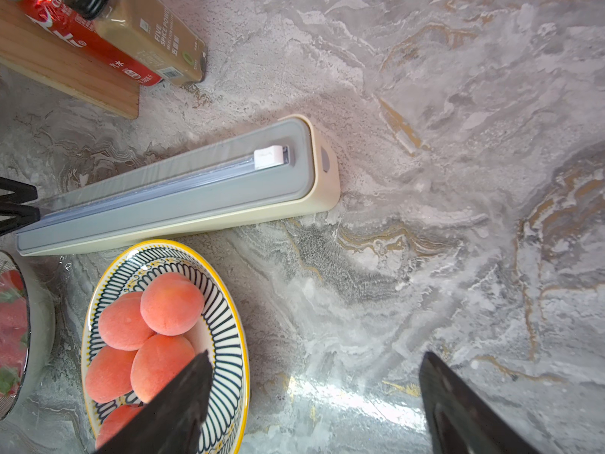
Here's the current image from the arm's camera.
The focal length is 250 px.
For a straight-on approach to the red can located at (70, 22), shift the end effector 20 cm left and 13 cm up.
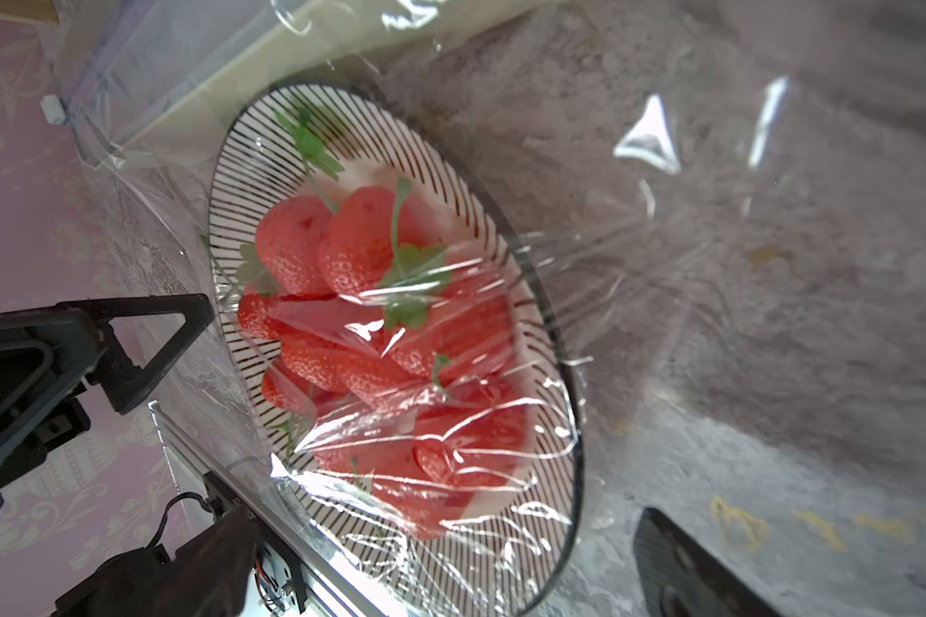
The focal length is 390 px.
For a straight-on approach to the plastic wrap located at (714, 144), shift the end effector 7 cm right and 8 cm up.
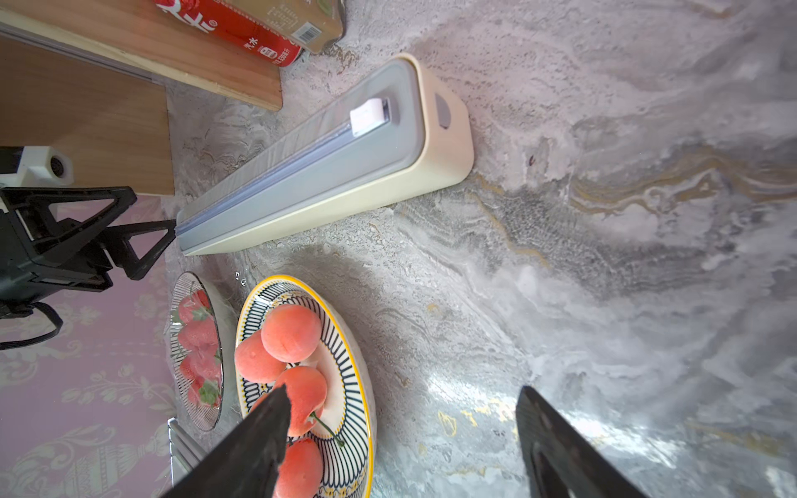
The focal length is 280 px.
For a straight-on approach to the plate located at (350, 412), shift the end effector 4 cm left and 14 cm down.
